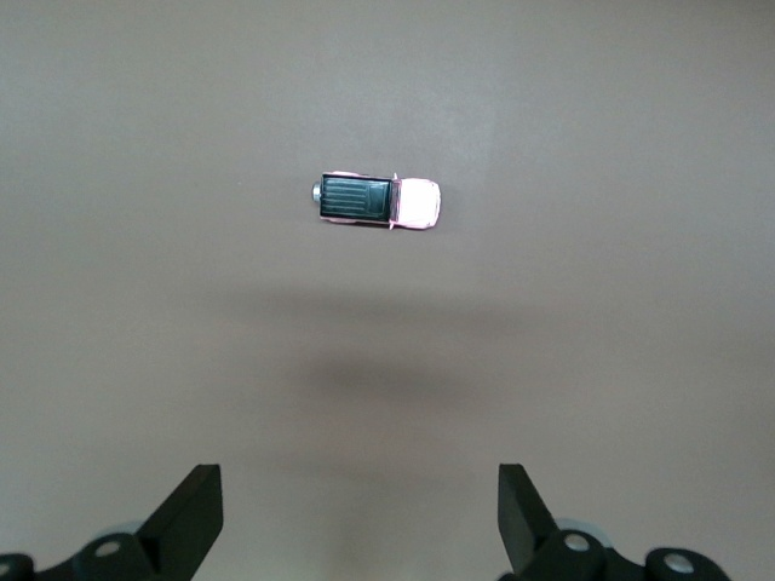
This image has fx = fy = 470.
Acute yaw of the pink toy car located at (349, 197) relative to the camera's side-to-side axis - 4°
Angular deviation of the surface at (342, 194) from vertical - 89°
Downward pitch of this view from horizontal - 80°
